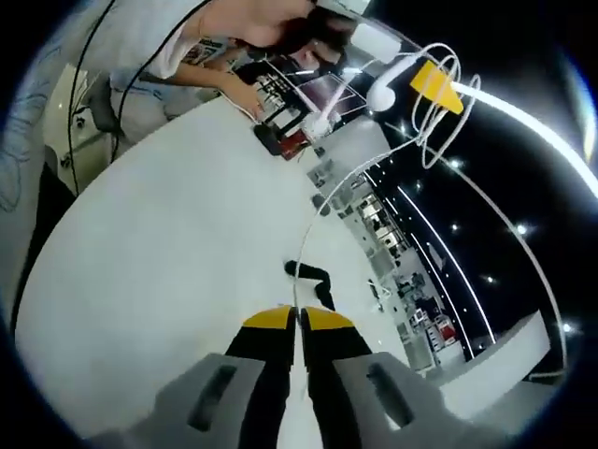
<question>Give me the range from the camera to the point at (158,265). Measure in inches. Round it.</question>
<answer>I'd say 4 inches.</answer>
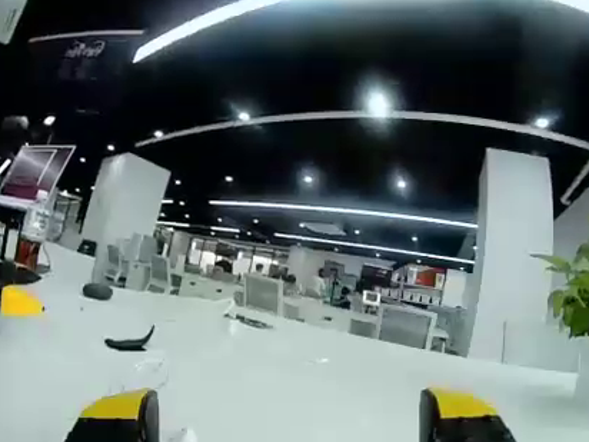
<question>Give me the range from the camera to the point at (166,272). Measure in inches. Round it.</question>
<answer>I'd say 135 inches.</answer>
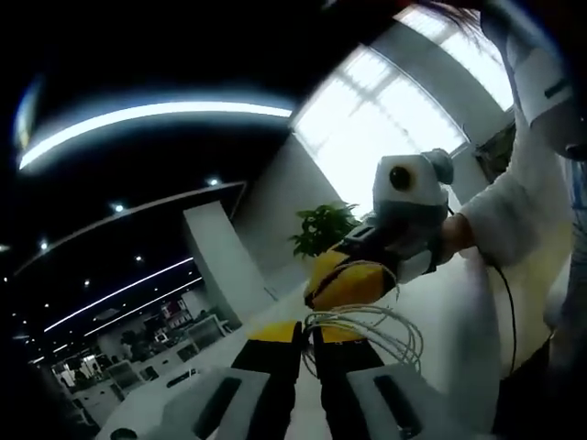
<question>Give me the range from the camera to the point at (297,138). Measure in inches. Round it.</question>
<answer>I'd say 97 inches.</answer>
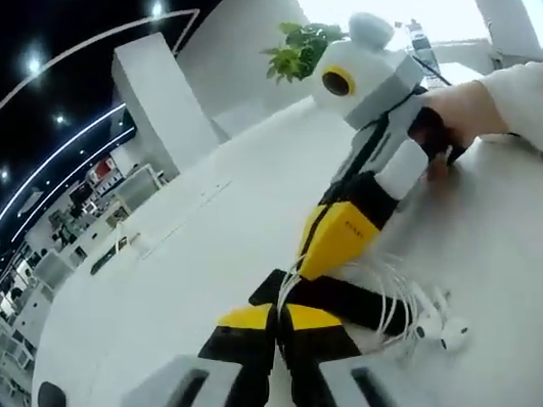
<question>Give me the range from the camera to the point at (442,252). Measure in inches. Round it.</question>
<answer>I'd say 4 inches.</answer>
